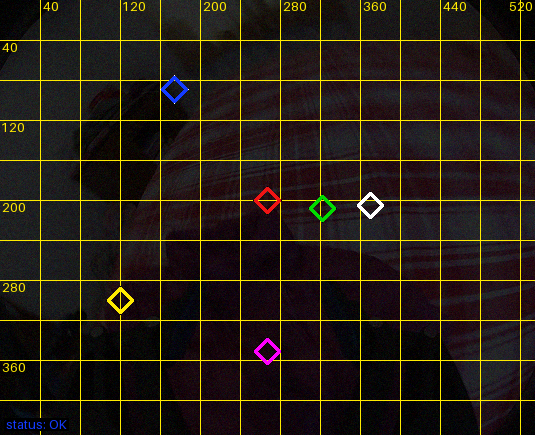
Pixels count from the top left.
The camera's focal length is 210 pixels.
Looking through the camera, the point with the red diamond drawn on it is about 30.6 cm away.
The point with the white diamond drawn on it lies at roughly 22.9 cm from the camera.
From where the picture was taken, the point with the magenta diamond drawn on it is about 18.3 cm away.
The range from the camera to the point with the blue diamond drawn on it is 165.3 cm.
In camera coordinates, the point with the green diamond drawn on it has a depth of 25.9 cm.
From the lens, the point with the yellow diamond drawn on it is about 26.2 cm away.
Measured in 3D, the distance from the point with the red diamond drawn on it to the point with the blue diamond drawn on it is 215.3 cm.
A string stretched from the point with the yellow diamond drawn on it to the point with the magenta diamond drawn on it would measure 24.9 cm.
